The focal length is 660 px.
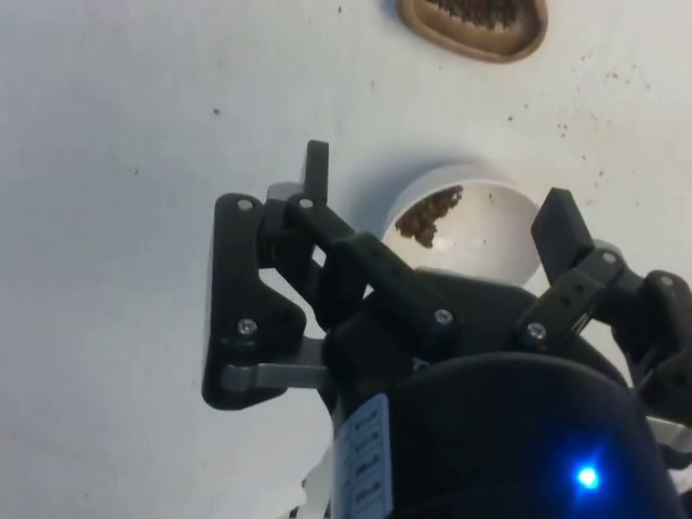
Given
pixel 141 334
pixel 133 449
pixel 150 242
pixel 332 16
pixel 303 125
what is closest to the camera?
pixel 332 16

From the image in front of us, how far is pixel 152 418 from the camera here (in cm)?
62.9

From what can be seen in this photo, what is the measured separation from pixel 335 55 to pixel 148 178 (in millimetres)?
157

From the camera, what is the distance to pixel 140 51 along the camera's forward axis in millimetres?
404

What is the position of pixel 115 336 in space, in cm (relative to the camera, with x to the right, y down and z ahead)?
(-19.6, 5.5, 55.6)

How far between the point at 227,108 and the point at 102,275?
6.93 inches

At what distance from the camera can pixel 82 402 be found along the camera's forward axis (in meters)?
0.606

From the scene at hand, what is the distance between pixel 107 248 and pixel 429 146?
25.0 cm

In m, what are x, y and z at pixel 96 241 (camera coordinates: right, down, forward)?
(-0.187, -0.022, 0.492)

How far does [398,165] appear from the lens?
46.9 centimetres

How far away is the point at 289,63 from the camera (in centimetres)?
41.6

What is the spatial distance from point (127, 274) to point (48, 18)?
196mm

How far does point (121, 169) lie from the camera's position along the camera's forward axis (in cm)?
45.5

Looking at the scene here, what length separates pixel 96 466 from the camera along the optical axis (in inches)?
26.34

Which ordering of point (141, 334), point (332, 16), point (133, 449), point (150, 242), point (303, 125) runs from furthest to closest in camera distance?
point (133, 449)
point (141, 334)
point (150, 242)
point (303, 125)
point (332, 16)

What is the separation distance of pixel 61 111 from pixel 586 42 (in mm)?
338

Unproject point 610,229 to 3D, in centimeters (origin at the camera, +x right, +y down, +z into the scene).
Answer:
(20.7, -3.3, 52.2)

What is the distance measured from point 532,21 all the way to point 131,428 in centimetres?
49.9

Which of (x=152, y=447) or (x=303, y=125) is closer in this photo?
(x=303, y=125)

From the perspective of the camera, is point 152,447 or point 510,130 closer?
point 510,130

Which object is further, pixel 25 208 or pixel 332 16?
pixel 25 208

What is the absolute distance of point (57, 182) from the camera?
1.500ft

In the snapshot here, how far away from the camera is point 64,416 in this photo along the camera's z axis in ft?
2.021
